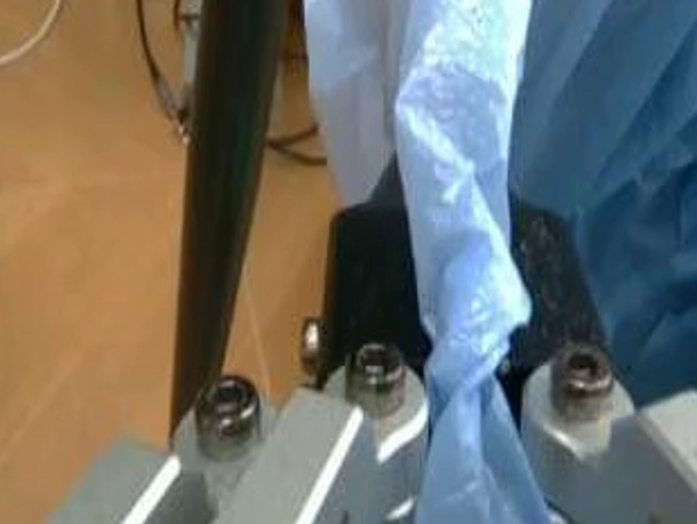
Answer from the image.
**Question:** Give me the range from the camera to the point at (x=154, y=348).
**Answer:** 800 millimetres.

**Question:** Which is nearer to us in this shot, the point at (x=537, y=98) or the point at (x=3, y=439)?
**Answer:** That would be the point at (x=537, y=98).

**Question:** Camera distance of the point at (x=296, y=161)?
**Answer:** Approximately 958 millimetres.

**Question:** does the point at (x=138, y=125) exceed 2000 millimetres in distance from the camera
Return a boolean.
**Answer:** false

